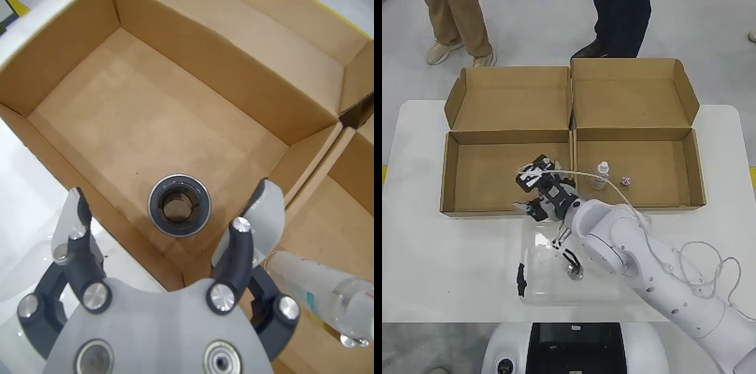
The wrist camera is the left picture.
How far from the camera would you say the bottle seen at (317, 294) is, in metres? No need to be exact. 0.13 metres.
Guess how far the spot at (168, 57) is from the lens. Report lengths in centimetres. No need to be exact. 22 centimetres.
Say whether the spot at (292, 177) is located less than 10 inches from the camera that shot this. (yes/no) Yes.
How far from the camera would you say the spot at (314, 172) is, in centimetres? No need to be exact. 15 centimetres.
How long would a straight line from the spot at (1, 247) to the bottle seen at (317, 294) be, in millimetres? 344 millimetres.
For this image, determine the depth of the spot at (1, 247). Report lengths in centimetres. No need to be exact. 19 centimetres.
